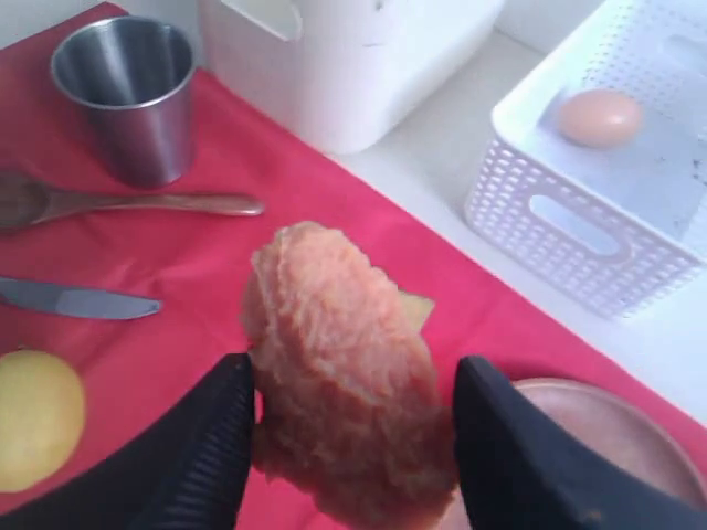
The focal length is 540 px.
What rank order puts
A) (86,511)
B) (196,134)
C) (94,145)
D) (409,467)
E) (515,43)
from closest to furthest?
1. (86,511)
2. (409,467)
3. (94,145)
4. (196,134)
5. (515,43)

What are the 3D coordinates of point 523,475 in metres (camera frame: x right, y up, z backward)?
(0.025, -0.033, -0.079)

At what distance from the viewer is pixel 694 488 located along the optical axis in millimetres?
278

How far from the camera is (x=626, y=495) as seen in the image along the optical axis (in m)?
0.069

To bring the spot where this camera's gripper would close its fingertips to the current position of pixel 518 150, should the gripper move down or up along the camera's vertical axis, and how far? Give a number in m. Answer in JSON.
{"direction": "up", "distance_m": 0.081}

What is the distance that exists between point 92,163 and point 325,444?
1.036ft

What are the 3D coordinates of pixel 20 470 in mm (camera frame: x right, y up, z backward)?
(-138, -95, -229)

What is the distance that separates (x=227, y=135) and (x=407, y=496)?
12.53 inches

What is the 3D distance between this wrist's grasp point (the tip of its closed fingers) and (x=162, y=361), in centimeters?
20.4

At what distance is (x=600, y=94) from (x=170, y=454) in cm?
41.1

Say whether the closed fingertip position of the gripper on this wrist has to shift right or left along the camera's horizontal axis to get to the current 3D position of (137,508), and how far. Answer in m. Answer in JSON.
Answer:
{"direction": "left", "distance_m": 0.024}

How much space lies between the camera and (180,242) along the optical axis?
0.334m

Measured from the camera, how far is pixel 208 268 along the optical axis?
327 mm

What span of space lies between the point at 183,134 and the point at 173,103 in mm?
33

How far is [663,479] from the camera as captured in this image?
0.283 metres

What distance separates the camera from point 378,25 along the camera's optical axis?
0.289 m

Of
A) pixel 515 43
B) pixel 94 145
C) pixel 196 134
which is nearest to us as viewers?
pixel 94 145

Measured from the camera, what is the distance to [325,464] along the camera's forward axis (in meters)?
0.106

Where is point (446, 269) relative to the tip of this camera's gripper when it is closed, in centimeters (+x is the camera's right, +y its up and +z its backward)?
(6.1, 1.5, -22.2)

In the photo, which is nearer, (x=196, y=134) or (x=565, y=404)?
(x=565, y=404)

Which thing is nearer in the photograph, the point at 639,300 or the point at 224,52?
the point at 639,300

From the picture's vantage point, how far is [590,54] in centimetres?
42.4

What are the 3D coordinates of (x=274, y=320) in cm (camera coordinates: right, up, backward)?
(-1.6, -1.6, -11.1)

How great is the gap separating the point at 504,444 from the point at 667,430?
0.268m

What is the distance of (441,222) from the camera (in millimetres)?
370

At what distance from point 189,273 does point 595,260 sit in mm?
235

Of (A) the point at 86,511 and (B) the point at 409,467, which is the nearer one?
(A) the point at 86,511
